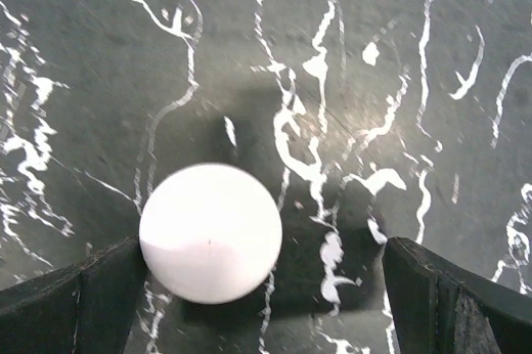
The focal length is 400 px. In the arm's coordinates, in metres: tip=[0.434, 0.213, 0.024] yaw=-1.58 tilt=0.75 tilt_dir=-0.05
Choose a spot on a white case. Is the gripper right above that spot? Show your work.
White case: pixel (211, 247)
Where the gripper would land: (265, 244)
Gap right in the image ~ -0.018 m
Gap up in the image ~ 0.003 m
Image right, in the arm's axes = (cos(yaw), sin(yaw)) = (cos(-1.58), sin(-1.58)) = (-0.009, -1.000)
Image up, in the arm's axes = (-sin(yaw), cos(yaw)) = (1.000, -0.009)
Move = gap right * image right + gap up * image up = -0.018 * (-0.009, -1.000) + 0.003 * (1.000, -0.009) = (0.003, 0.018) m
New position = tip + move = (0.434, 0.213) + (0.003, 0.018) = (0.437, 0.231) m
Distance to move = sqrt(0.003**2 + 0.018**2) = 0.018 m
Lined up (within 0.02 m)? 0.018 < 0.02, so yes
